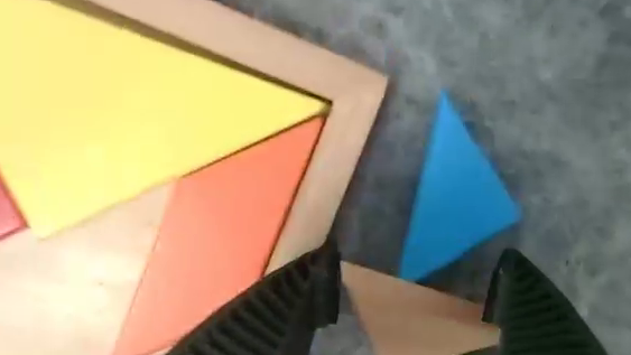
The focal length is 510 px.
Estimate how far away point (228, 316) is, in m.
0.10
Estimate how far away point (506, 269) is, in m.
0.11
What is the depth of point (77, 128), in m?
0.11
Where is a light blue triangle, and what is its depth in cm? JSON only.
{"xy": [455, 192], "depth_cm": 11.8}
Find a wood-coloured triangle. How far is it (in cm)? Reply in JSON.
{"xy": [417, 319], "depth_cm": 11.9}
